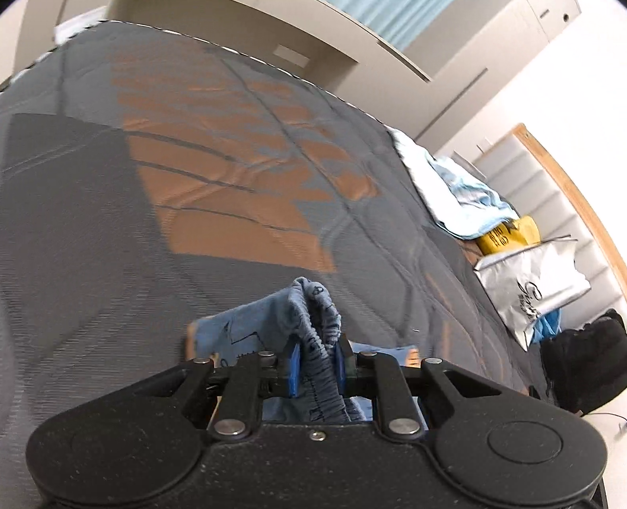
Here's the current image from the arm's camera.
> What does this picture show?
A black gripper holds a piece of blue denim-like fabric over a bed with a dark grey and brown cover.
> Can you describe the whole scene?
The view is tilted and looks across a bed with a grey and brown quilted cover, with a black gripper pinching blue fabric in the foreground. On the right, a silver bag, a yellow package, some light blue and white cloth and a dark item lie near a padded headboard with a wooden edge. Pale cabinets or furniture panels run along the far side of the bed.
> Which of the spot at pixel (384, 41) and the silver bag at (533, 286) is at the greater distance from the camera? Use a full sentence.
Checking the spot at pixel (384, 41) against the silver bag at (533, 286), the farther from the camera turns out to be the spot at pixel (384, 41).
